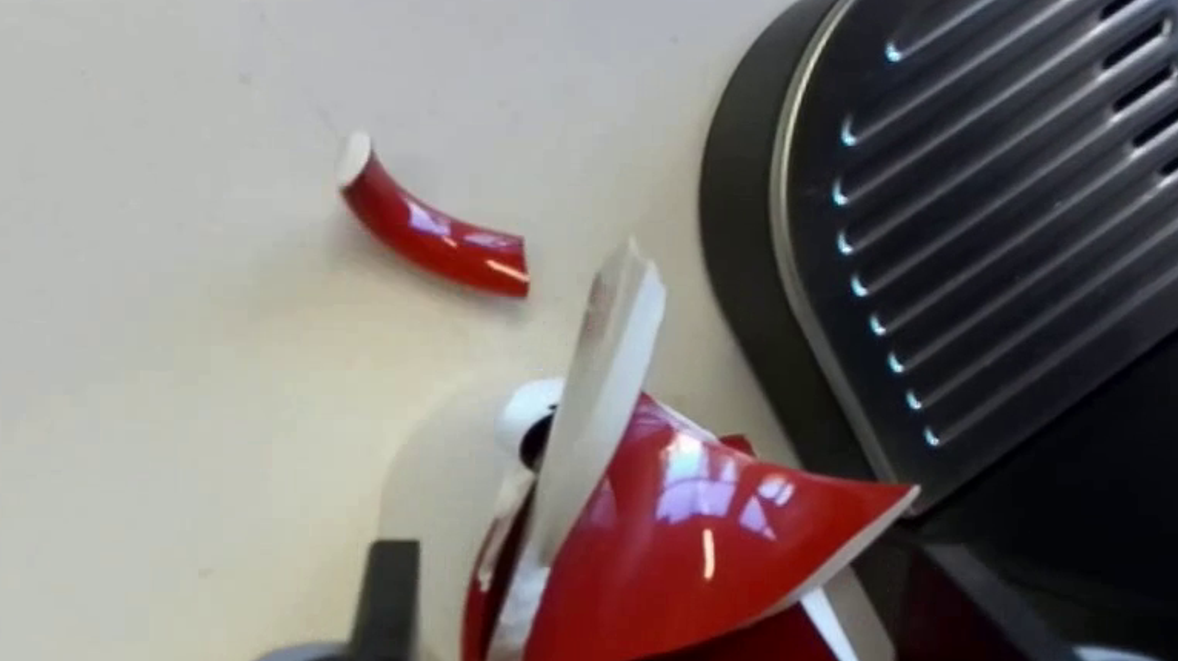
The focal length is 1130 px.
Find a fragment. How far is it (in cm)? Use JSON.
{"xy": [432, 243], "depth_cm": 27.5}
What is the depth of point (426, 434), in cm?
27.5
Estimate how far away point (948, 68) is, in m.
0.26
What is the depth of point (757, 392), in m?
0.31
